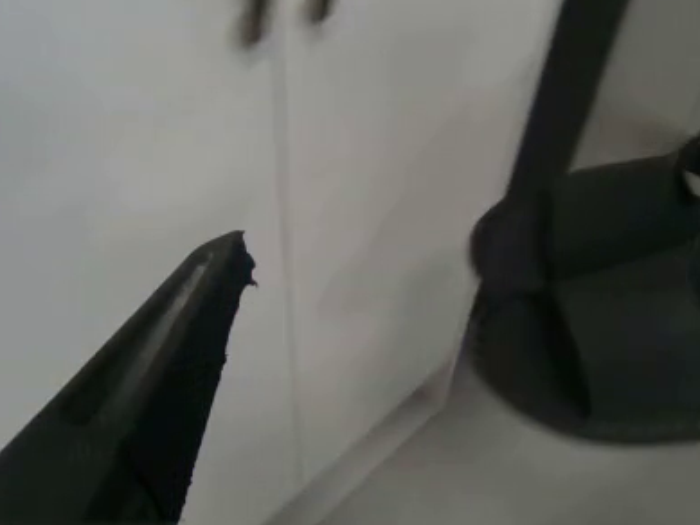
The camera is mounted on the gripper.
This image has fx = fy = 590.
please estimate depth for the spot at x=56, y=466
approx. 7.6 cm
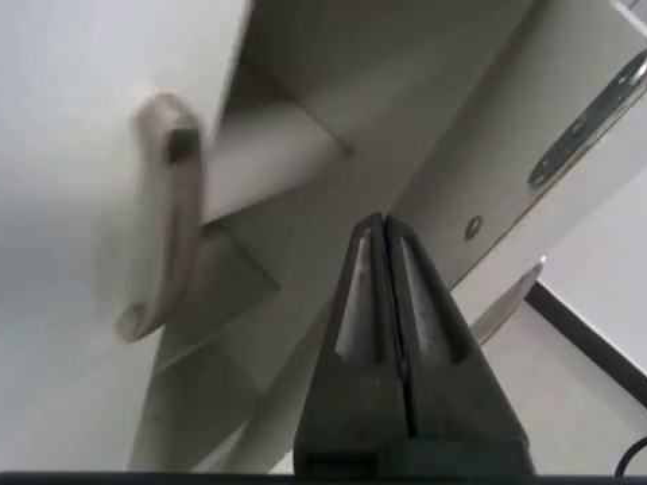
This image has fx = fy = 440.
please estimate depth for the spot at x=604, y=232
approx. 104.3 cm
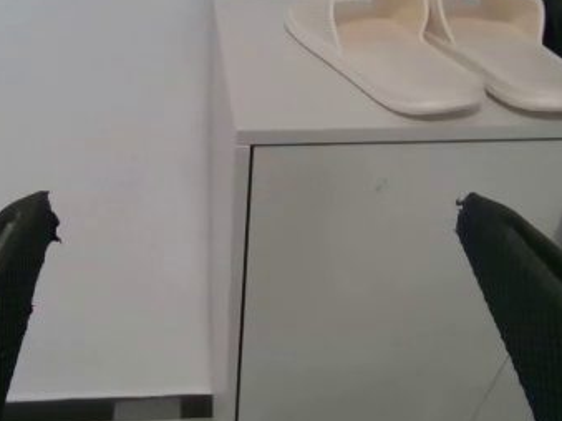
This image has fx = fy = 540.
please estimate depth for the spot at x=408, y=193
approx. 33.0 cm
